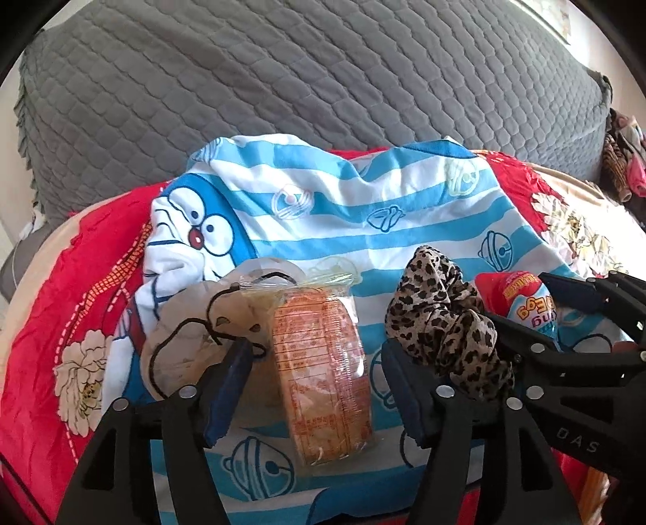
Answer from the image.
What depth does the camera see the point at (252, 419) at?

4.5 inches.

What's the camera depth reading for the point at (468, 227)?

7.8 inches.

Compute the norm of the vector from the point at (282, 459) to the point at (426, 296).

4.7 inches.

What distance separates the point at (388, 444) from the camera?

4.2 inches.

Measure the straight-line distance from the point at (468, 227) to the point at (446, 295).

4.3 inches.

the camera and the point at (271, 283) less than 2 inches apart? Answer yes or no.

No.

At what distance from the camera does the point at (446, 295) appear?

5.2 inches.

